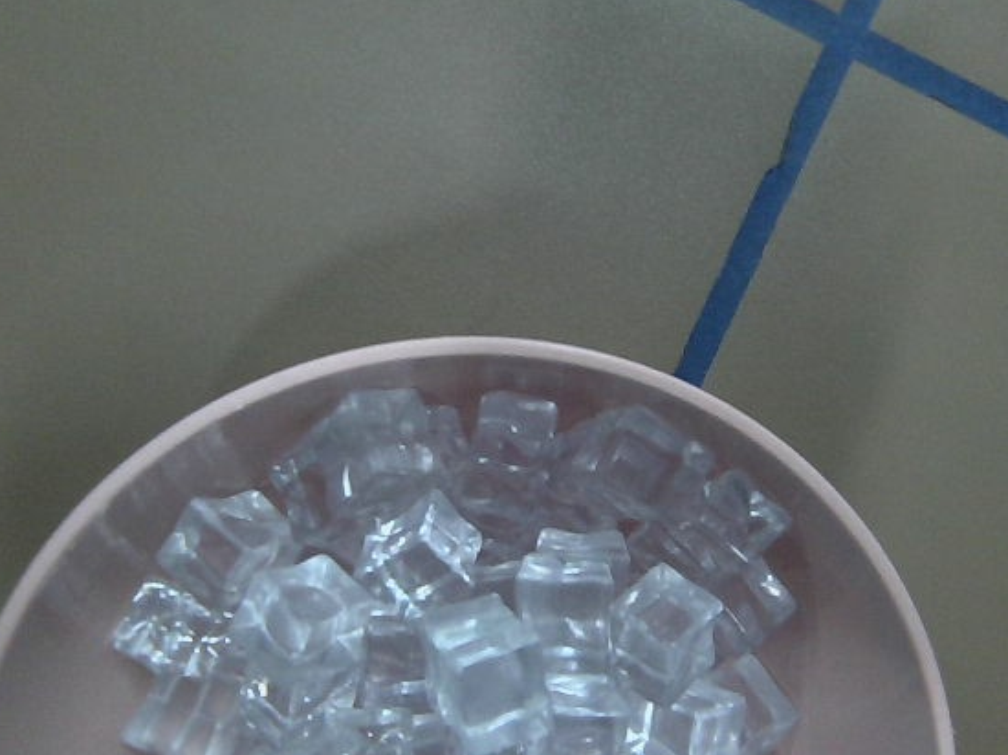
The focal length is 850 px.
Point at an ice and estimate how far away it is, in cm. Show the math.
Position in the image: (224, 539)
Endpoints: (189, 502), (251, 577)
Apparent size = sqrt((251 - 189)^2 + (577 - 502)^2) = 97 px
Real size ≈ 2.3 cm
Distance = focal length * real size / apparent size = 850 * 2.3 / 97 = 20.2 cm
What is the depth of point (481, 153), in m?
0.255
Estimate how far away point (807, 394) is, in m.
0.269
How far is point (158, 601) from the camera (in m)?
0.202
